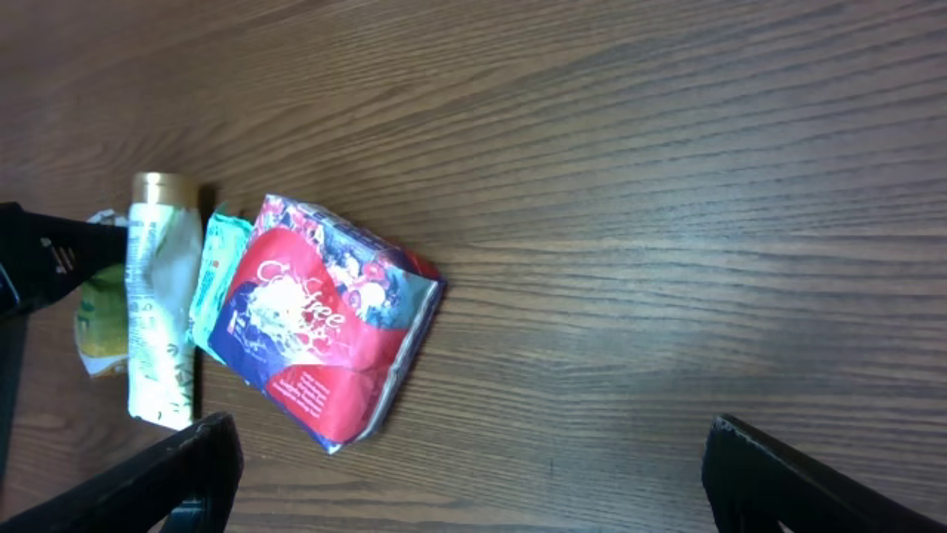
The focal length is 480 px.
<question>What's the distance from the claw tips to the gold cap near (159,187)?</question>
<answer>Approximately 38.1 cm.</answer>
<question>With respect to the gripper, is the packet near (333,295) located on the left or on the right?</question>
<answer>Left, I think.</answer>
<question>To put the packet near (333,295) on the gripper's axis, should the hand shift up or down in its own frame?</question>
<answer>Move down.</answer>
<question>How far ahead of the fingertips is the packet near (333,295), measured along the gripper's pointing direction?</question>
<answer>Close to 17.9 cm.</answer>
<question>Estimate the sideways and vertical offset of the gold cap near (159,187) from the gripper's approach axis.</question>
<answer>Move 24.5 cm left and 2.9 cm down.</answer>
